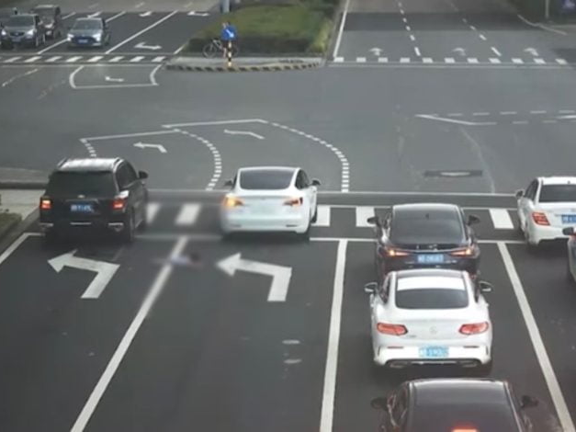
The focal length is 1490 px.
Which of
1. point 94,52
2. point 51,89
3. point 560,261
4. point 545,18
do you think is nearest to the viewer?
point 560,261

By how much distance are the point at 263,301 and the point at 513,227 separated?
7.68 meters

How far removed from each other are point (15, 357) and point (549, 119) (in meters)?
25.3

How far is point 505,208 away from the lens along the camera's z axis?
30.5 metres

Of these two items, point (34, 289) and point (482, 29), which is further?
point (482, 29)

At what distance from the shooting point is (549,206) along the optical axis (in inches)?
1027

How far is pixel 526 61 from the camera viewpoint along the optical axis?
58.2m

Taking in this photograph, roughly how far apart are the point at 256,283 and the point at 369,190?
9070 millimetres

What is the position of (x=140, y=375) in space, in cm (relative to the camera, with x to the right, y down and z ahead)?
(-186, 200, 1873)

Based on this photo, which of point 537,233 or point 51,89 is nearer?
point 537,233

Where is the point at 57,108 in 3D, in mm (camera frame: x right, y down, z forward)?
(-7063, -3307, 45670)

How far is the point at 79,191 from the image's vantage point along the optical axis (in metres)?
26.8

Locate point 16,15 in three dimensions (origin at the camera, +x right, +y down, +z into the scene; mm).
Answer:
(-12271, -9059, 67310)

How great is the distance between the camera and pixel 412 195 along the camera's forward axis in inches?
1253

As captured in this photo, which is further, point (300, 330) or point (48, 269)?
point (48, 269)

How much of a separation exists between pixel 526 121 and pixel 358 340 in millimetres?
22678

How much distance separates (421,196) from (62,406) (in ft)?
50.6

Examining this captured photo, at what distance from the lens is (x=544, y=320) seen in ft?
70.4

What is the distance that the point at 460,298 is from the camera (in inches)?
715

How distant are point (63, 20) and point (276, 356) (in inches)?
2473

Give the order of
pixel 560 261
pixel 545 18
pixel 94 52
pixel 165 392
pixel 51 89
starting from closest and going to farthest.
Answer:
pixel 165 392, pixel 560 261, pixel 51 89, pixel 94 52, pixel 545 18

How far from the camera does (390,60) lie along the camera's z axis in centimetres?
5885

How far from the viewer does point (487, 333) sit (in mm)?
17764
